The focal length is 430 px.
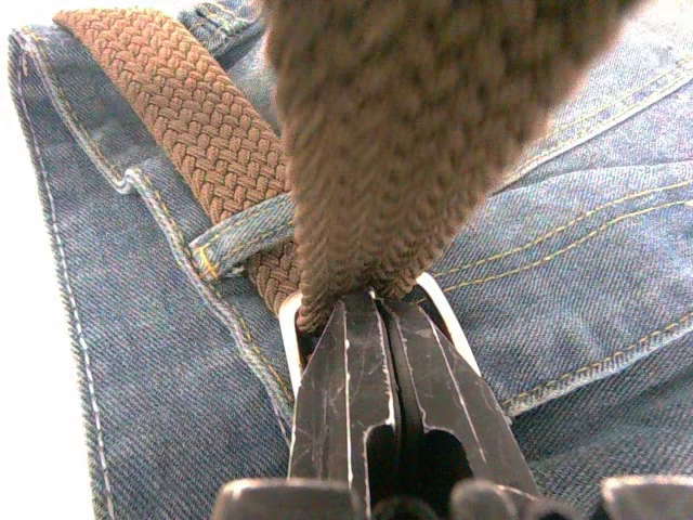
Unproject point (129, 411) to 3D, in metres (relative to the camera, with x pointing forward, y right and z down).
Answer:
(0.102, -0.052, 0.035)

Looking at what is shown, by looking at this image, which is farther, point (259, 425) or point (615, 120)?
point (615, 120)

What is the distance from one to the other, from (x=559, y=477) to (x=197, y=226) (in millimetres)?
110

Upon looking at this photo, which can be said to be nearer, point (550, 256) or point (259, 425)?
point (259, 425)

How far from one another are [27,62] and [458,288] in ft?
0.547

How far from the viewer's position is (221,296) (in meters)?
0.114

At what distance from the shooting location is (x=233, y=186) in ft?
0.400

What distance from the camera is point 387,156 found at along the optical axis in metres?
0.066

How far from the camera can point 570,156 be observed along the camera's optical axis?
15.4 cm

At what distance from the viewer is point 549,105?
60 mm

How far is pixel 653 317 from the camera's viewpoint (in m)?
0.115

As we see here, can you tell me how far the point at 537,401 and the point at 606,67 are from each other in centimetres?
16.2

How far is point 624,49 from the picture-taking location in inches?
7.57

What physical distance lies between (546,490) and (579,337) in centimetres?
4.0

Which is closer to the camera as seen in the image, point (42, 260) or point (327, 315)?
point (327, 315)

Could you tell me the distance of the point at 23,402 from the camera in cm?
10.9

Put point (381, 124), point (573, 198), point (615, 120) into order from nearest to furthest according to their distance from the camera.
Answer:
1. point (381, 124)
2. point (573, 198)
3. point (615, 120)

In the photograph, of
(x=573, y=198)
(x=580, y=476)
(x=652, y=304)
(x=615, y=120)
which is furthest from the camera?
(x=615, y=120)

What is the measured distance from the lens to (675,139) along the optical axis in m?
0.162

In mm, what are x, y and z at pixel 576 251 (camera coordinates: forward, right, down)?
(127, 68, -4)

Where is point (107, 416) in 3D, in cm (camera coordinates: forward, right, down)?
(10.2, -5.8, 3.6)

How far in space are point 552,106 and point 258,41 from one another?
0.140 meters

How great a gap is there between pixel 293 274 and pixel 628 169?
124 mm
